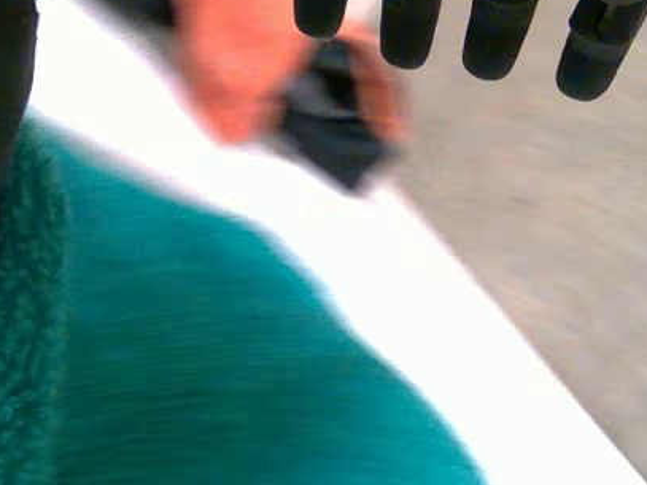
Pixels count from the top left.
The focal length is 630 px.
- Is the point at x=504, y=255 more than 42 centimeters from where the picture was taken? True or false?
= true
- Let me know the depth of the point at x=485, y=120. (Unit: cm) Number only.
= 76.9
- Which one is closer up, the point at x=391, y=274 or the point at x=600, y=102?
= point at x=391, y=274
